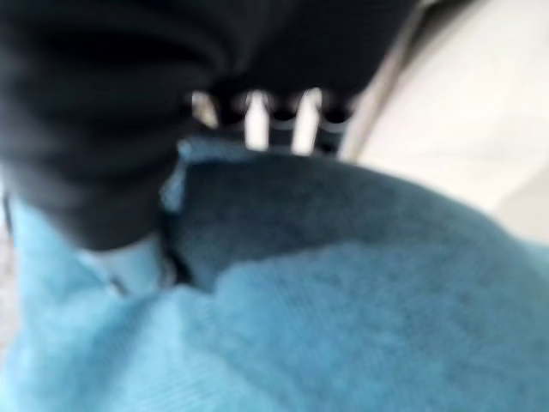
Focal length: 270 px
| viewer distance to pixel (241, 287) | 9 cm |
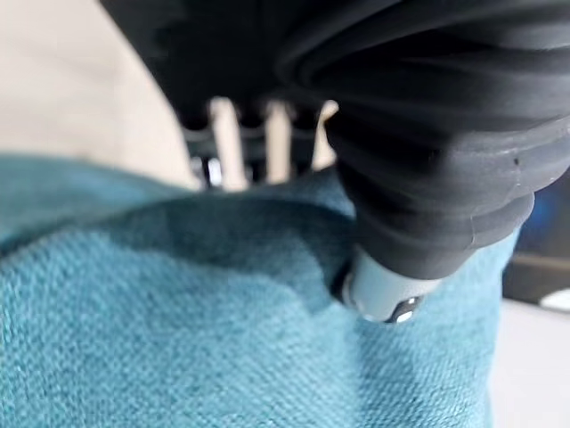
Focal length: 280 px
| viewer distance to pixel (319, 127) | 12 cm |
